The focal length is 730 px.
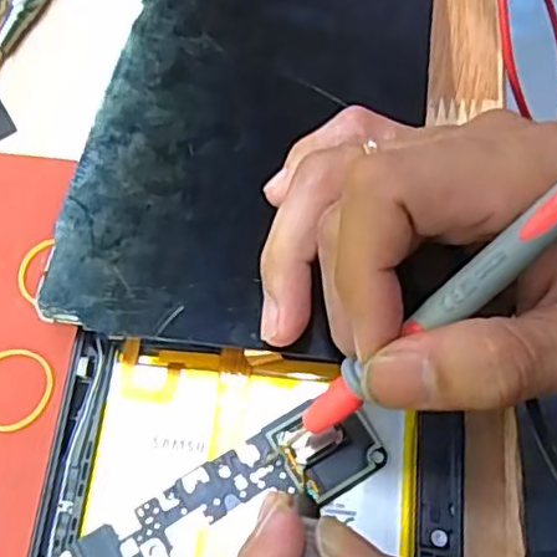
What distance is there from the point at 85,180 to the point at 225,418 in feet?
0.32

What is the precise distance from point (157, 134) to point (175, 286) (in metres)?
0.07

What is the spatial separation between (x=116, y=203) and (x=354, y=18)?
0.12 metres

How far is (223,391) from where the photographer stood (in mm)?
230

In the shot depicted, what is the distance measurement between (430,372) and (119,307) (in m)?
0.10

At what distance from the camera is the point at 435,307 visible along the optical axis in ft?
0.59

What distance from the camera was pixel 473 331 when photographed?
175 mm

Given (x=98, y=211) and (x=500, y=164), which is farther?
(x=98, y=211)

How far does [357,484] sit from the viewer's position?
0.22 meters

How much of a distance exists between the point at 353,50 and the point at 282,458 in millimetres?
158

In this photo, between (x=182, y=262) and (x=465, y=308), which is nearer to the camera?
(x=465, y=308)

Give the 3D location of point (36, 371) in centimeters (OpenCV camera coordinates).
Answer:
(-8.0, 3.1, 24.0)

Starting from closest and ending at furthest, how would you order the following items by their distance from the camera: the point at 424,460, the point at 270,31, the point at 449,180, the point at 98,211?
the point at 449,180
the point at 424,460
the point at 98,211
the point at 270,31

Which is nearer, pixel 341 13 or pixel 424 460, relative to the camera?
pixel 424 460

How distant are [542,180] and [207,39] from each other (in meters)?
0.17

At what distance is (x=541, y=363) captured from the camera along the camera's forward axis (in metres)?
0.17

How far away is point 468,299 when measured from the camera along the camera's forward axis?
0.18 m

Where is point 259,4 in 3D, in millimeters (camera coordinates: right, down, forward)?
(-8, -113, 304)

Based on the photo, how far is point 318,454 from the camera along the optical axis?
21.8 cm

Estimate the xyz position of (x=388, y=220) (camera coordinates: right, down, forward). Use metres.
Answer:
(0.025, -0.013, 0.170)

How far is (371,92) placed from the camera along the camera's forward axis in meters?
0.27

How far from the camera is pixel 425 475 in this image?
21.6 centimetres

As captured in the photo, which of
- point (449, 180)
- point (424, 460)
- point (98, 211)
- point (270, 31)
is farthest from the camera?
point (270, 31)
